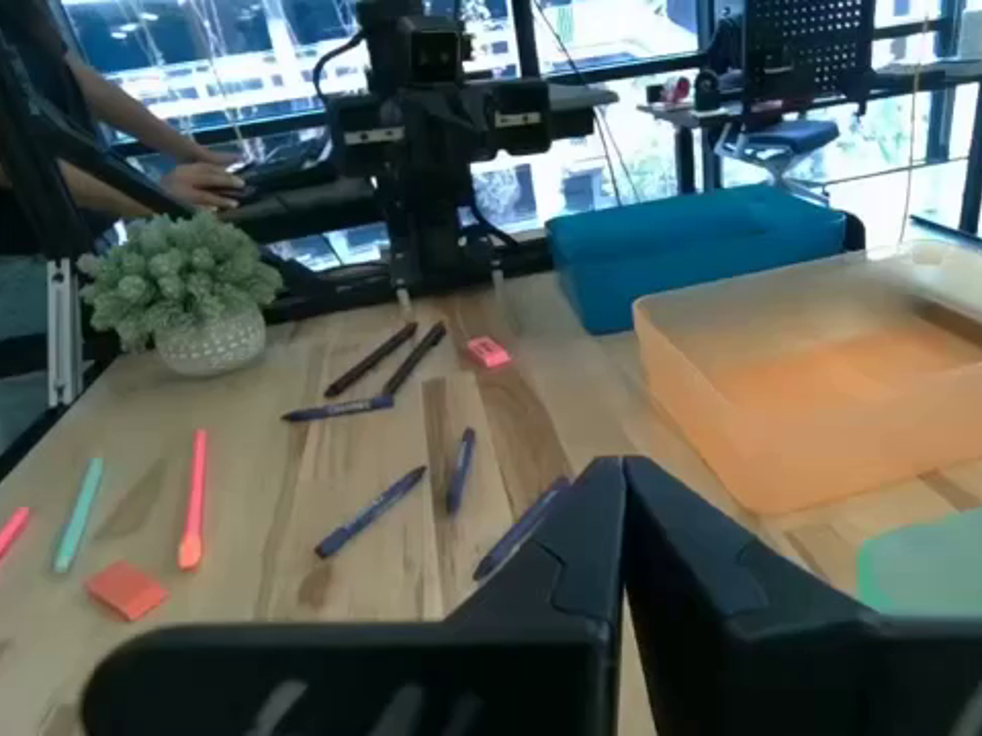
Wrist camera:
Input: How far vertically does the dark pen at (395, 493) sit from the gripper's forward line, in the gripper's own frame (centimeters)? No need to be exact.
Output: down: 16
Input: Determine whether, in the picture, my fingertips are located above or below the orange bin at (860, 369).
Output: below
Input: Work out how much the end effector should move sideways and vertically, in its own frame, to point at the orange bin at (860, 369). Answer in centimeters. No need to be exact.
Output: right: 21 / down: 12
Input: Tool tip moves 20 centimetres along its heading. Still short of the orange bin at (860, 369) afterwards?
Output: yes
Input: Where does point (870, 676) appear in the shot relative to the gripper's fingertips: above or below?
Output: below
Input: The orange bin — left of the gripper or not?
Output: no
